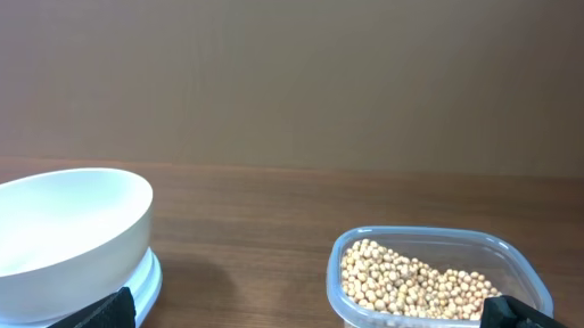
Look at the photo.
(1) Should the end effector go left or right so it's aligned with the white bowl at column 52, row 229?
Solution: Left.
(2) What is the remaining forward travel for the fingers to reach the white bowl? In mm, please. No need to be exact.
Solution: ~234 mm.
